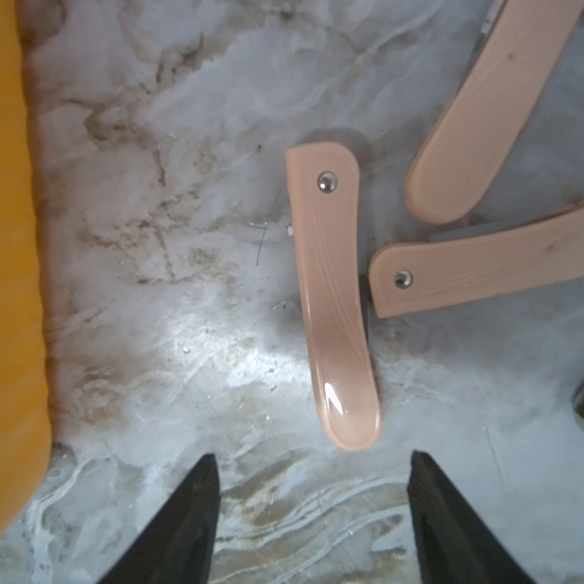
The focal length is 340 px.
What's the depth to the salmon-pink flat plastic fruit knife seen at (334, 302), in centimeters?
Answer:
11.1
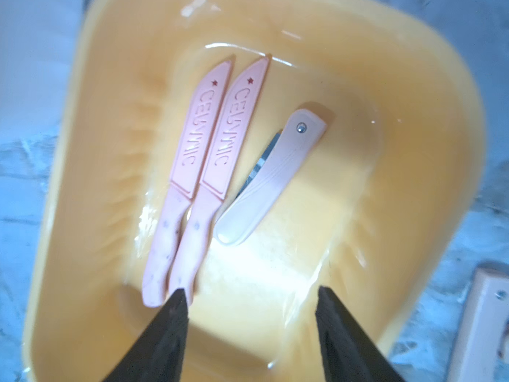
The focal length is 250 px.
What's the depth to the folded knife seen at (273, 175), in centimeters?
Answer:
15.1
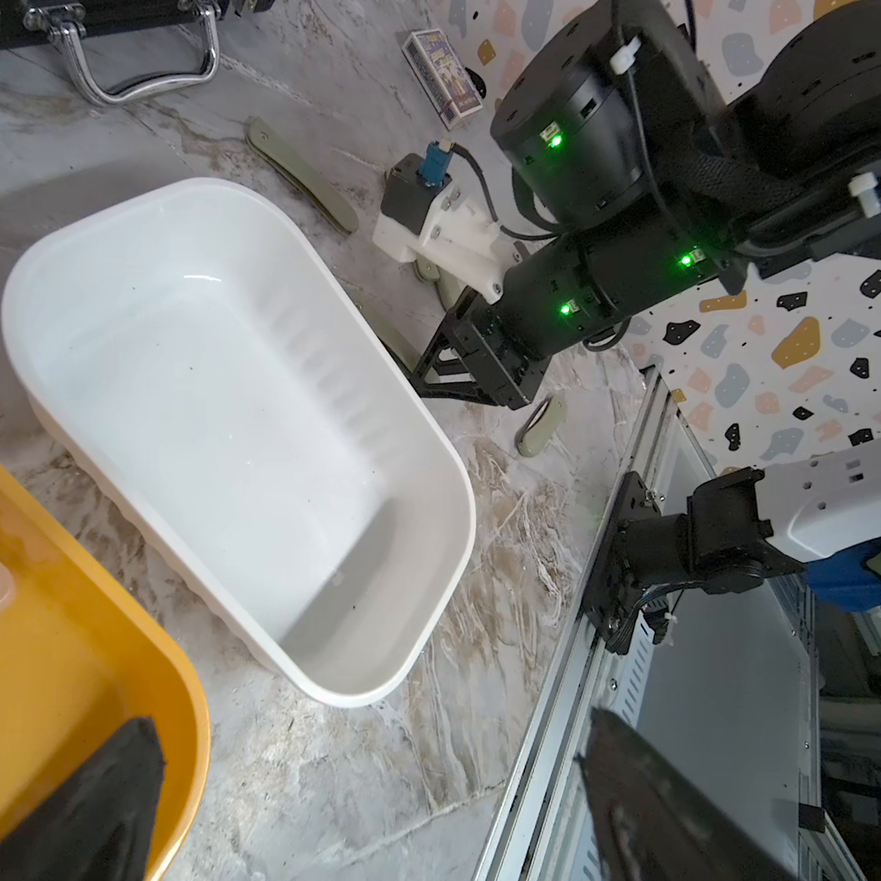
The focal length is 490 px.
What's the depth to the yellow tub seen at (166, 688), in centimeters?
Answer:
19.7
